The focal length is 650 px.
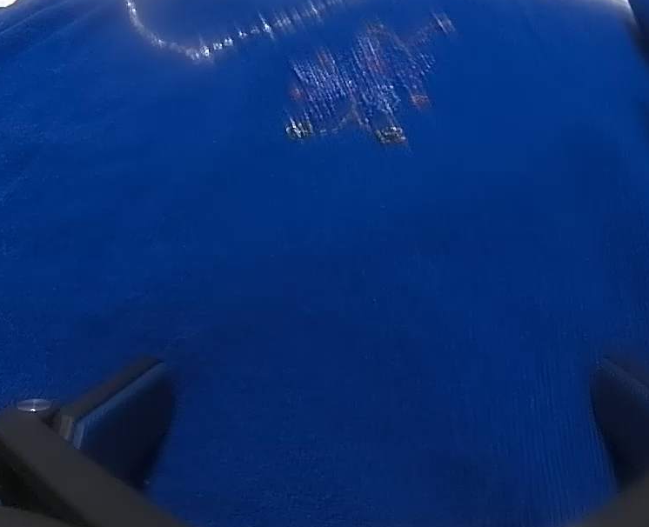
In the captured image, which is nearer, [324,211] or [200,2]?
[324,211]

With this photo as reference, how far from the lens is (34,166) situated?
0.756 feet

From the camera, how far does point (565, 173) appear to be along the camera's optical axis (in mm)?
201

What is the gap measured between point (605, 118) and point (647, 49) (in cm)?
7.8

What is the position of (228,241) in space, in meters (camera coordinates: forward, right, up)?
(0.190, -0.029, 0.006)

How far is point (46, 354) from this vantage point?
162 mm

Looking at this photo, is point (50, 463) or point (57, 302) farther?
point (57, 302)

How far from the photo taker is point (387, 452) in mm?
137

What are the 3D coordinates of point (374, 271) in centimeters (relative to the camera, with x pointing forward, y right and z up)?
(17.6, 1.4, -0.2)

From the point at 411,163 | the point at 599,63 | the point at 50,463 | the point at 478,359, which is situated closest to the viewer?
the point at 50,463

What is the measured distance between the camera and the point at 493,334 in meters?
0.158

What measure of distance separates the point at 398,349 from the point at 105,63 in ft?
0.730

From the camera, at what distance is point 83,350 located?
0.530 feet

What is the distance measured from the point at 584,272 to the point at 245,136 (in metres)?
0.131

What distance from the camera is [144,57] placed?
297 mm

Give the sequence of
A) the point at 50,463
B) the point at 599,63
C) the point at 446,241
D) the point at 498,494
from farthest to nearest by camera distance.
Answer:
the point at 599,63 → the point at 446,241 → the point at 498,494 → the point at 50,463

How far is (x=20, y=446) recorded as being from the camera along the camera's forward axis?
7.8 centimetres

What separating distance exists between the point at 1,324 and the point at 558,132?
19.6 centimetres

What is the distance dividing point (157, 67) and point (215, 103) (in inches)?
2.09

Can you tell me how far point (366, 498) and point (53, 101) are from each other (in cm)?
22.9

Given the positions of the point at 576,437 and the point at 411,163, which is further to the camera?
the point at 411,163

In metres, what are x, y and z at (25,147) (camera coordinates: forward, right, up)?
(0.242, -0.123, 0.045)

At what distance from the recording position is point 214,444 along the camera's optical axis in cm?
14.1
